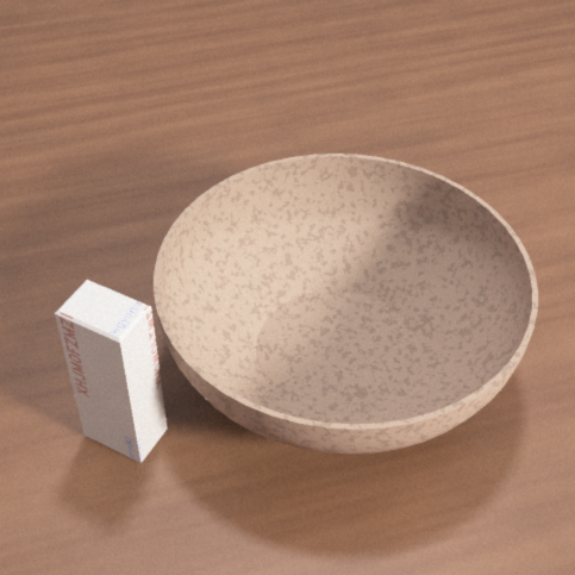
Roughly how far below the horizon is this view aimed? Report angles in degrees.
46 degrees
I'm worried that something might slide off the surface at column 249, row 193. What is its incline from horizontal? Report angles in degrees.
80 degrees
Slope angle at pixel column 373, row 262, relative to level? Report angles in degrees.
33 degrees
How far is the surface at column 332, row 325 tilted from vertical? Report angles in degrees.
90 degrees
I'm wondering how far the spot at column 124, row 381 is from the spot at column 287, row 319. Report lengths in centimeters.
7.9 cm
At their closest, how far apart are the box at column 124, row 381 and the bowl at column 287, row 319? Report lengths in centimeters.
0.5 cm
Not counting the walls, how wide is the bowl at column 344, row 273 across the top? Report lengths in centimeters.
10.9 cm
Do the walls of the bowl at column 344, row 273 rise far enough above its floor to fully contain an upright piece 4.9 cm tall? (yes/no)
no
